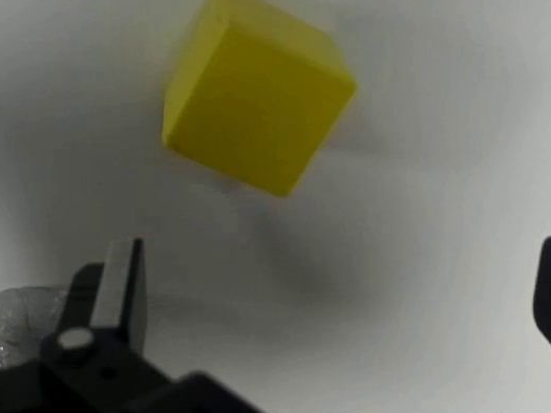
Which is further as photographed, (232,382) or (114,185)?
(232,382)

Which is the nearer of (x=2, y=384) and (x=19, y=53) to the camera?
(x=2, y=384)

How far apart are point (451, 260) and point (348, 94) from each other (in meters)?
0.132

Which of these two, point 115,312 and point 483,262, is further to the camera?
point 483,262

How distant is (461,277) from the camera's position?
34.3 cm

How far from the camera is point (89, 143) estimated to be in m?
0.289

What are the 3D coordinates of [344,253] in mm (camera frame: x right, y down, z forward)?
(30, 21, 330)

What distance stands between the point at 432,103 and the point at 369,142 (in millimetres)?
29

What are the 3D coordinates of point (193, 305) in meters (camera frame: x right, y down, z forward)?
(-0.039, 0.046, 0.338)

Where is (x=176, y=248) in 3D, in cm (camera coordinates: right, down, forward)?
(-4.5, 1.9, 32.0)

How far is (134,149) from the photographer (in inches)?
11.51

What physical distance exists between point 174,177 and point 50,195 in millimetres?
54

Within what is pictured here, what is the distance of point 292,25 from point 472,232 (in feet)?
0.439

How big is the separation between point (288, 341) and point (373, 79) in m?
0.137

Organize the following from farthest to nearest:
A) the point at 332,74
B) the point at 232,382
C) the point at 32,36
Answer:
the point at 232,382 → the point at 32,36 → the point at 332,74

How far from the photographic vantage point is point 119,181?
0.982 ft

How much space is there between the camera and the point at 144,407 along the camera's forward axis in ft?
0.301

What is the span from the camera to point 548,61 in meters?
0.291

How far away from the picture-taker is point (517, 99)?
29.9cm

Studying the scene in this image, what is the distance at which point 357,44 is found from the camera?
280 mm

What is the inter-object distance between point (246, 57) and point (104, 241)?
12.9 centimetres

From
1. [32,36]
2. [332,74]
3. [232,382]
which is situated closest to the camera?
[332,74]

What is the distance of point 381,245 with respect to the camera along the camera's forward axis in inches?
12.97
